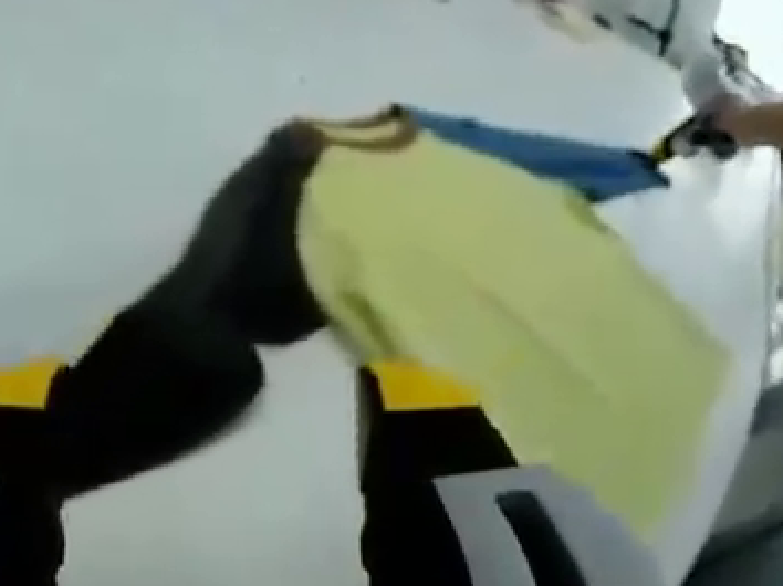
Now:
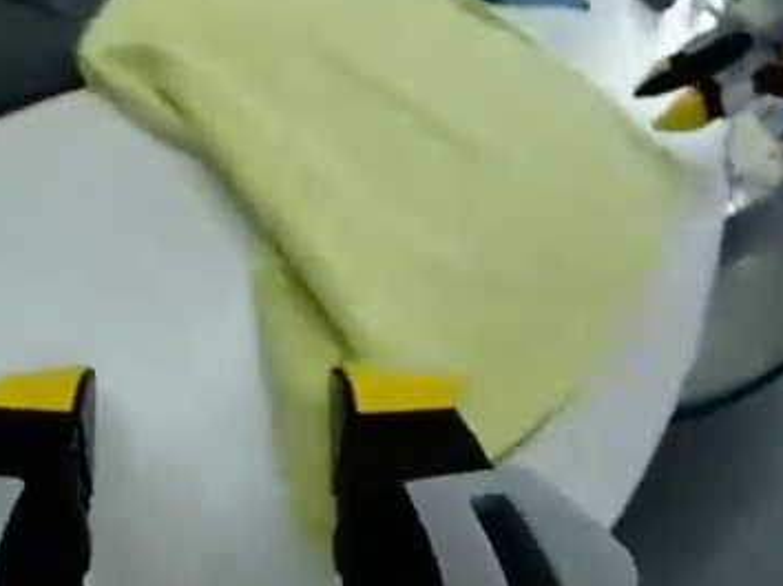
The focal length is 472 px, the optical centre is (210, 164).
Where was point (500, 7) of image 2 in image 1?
[601, 205]
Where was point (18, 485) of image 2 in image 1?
on the gripper
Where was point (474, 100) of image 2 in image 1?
[587, 329]
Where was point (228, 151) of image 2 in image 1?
hidden
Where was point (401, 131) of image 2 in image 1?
[539, 373]
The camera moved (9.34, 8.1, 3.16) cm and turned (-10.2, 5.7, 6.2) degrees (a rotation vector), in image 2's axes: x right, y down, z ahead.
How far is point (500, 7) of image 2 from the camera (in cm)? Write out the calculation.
In image 1: (601, 205)
Lens distortion: too large to triangulate
Depth ≈ 37.5 cm
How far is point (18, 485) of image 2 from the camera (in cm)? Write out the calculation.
In image 1: it moves with the camera, so can't triangulate
Depth ≈ 6.0 cm
